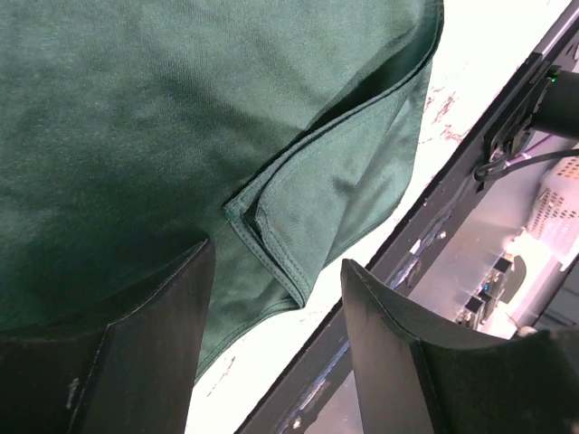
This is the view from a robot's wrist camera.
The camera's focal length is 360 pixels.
What is the distance between the camera and the surface at x=82, y=92? (Unit: cm) Roughly is fine. Leave out the unit.

9

Is the surface at x=5, y=188 less than 14 cm from the camera? (Y/N)

Y

depth of the surface at x=367, y=73
(Unit: cm) Roughly is fine. Leave out the unit.

17

Say how far the surface at x=545, y=402 is from the surface at x=82, y=92. (Unit: cm) Roughly is fine. Leave out the unit.

11

